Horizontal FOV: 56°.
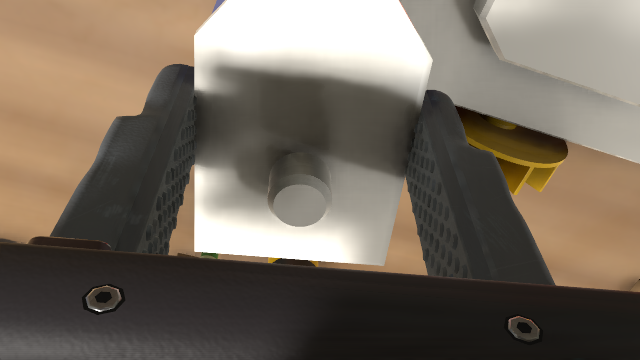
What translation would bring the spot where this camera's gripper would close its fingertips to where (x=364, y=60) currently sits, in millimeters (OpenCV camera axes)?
(14, -9, -24)

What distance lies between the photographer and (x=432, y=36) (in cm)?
21.4

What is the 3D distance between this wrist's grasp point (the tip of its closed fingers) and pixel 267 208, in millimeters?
28

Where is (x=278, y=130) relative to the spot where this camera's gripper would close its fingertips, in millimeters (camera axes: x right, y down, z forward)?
(-6, 6, -13)

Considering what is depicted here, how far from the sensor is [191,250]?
0.34m

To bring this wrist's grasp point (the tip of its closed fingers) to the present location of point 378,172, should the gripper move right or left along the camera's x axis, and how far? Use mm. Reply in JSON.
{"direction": "right", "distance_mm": 19}

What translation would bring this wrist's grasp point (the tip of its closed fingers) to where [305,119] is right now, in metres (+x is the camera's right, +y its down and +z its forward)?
(0.000, 0.004, -0.015)

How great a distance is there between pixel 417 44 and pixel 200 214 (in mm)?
73

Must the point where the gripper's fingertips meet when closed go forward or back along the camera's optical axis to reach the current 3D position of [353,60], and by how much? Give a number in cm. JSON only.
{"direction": "back", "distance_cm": 2.4}

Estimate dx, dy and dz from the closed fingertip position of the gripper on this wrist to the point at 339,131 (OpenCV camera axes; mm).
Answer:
(9, 7, -13)

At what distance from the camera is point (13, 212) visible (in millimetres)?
321

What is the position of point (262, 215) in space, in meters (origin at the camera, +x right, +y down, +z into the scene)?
(-0.016, 0.010, 0.164)

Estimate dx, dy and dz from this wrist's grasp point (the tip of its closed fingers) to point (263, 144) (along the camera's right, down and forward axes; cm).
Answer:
(-1.0, 1.0, -1.1)

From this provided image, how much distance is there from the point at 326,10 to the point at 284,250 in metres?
0.07

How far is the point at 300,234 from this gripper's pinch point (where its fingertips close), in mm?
34

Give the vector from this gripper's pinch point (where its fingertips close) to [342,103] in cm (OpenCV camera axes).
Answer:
(0.9, 0.0, -1.7)

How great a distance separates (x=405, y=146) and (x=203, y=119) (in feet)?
0.17

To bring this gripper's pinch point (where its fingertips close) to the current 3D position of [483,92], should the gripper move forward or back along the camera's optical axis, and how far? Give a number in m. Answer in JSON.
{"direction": "forward", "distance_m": 0.064}

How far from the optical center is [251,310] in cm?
7.1

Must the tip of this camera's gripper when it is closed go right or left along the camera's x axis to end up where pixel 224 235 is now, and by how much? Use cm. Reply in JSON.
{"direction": "left", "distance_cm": 2.3}
